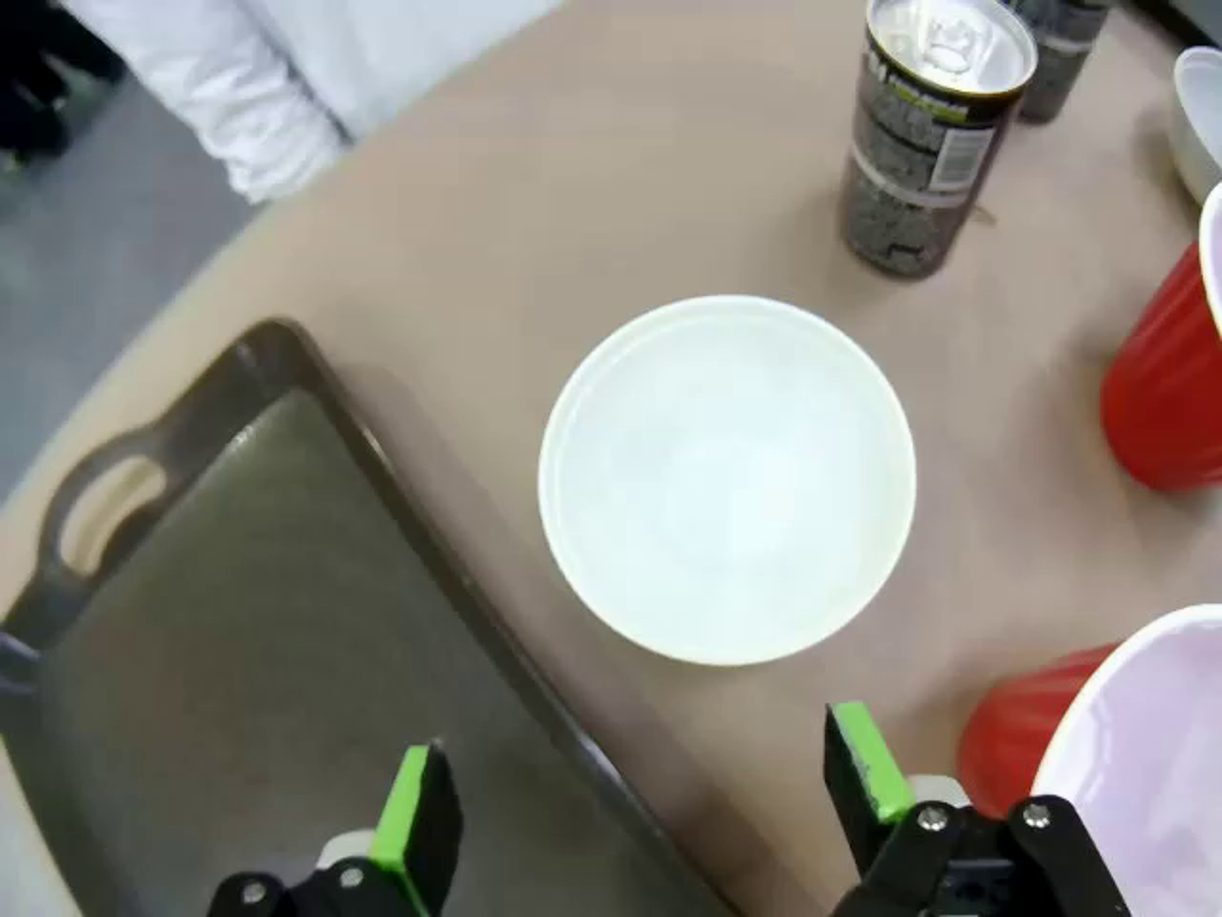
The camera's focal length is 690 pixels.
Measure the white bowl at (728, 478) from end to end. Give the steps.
Actual size ≈ 11.0 cm
Opposite edges: (539, 480), (915, 480)
Apparent size = 915 - 539 = 376 px
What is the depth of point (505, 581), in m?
0.250
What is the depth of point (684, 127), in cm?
28.6
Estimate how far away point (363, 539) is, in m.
0.262
